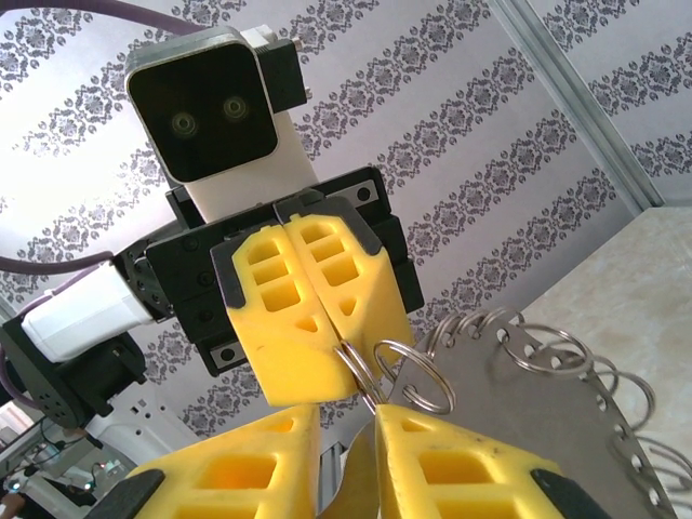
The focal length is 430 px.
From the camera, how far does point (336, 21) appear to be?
72.2cm

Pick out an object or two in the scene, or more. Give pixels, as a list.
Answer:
- keyring [549, 372]

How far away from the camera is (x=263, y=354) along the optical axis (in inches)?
4.66

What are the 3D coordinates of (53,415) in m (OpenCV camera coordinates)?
(-0.292, 0.151, 0.419)

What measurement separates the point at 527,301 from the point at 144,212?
71.6 centimetres

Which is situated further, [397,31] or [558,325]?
[397,31]

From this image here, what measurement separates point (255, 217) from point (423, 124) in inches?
25.79

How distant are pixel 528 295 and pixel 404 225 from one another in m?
0.272

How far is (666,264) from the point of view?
582 millimetres

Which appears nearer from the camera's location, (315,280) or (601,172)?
(315,280)

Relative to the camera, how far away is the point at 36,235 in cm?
72.9

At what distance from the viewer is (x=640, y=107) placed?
66.7 cm

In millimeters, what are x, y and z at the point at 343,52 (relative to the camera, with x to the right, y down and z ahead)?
(-5, -365, 730)

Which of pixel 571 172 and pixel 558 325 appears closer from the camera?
pixel 558 325

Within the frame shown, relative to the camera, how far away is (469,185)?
2.543 feet

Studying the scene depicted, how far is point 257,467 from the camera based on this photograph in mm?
72

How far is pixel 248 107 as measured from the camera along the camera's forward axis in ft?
0.485

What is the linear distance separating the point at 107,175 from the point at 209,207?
2.200 ft
